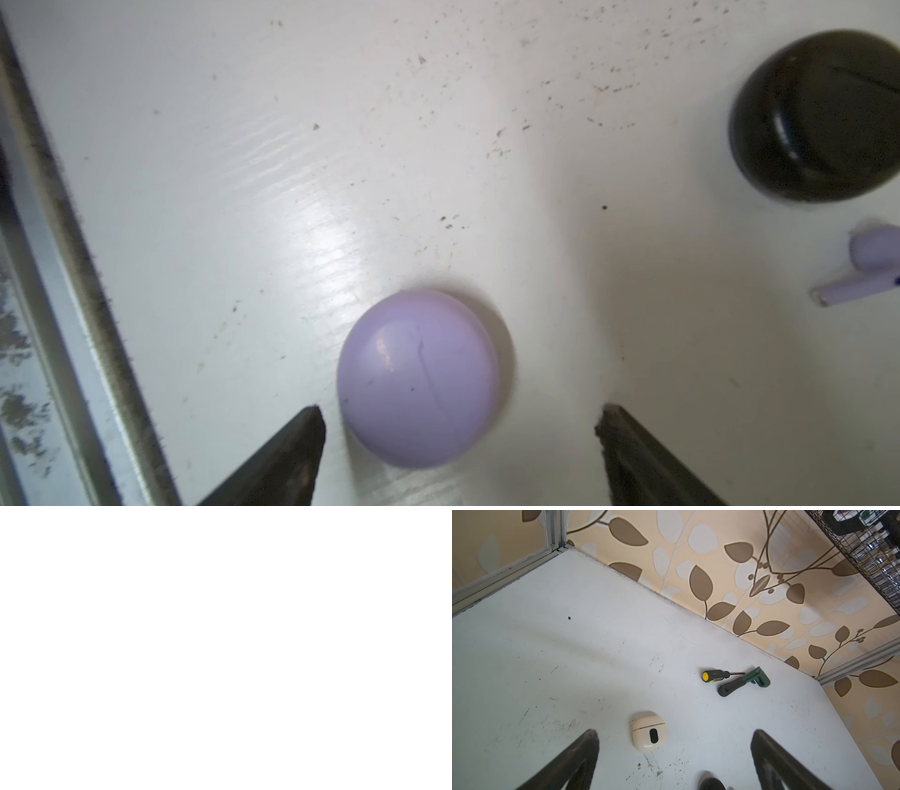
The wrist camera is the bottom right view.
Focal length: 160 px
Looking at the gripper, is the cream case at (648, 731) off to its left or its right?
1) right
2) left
2
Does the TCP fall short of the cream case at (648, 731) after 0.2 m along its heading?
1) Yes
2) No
2
